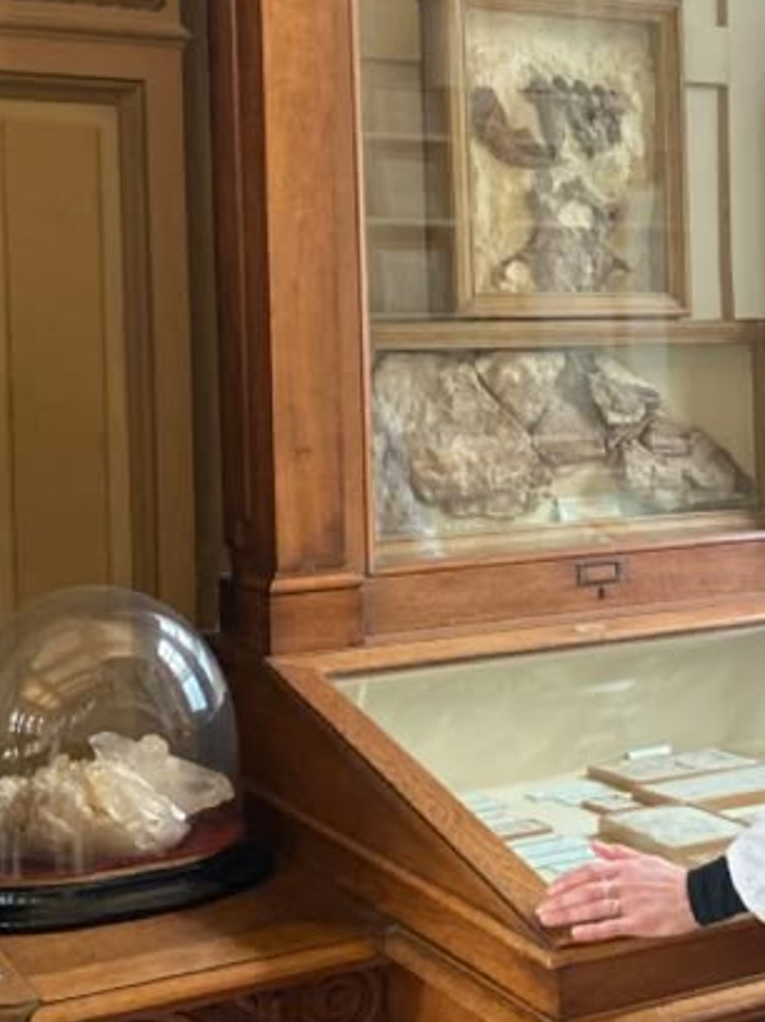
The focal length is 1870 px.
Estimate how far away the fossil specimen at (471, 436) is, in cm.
268.4
